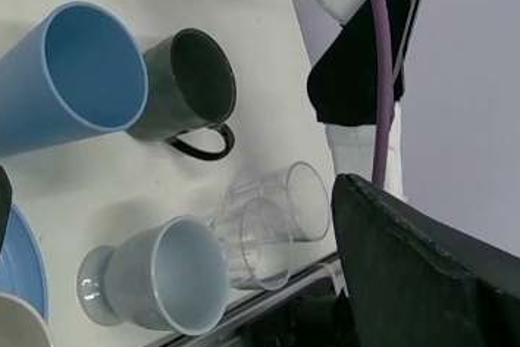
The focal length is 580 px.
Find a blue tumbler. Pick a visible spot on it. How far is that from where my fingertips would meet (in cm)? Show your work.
Where the fingertips would meet: at (168, 182), depth ≈ 14.9 cm
Blue tumbler: at (71, 81), depth ≈ 42.9 cm
Ahead = object depth − fingertip depth = 42.9 − 14.9 = 28.0 cm
Right of the fingertips ≈ -8.4 cm
Down from the fingertips ≈ -4.2 cm
Straight-line distance = √(ahead² + right² + down²) = √(28.0² + (-8.4)² + (-4.2)²) = 29.5 cm
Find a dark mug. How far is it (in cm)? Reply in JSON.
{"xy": [191, 81], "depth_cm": 53.8}
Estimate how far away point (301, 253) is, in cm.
72.7
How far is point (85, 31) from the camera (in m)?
0.397
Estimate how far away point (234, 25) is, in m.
0.757
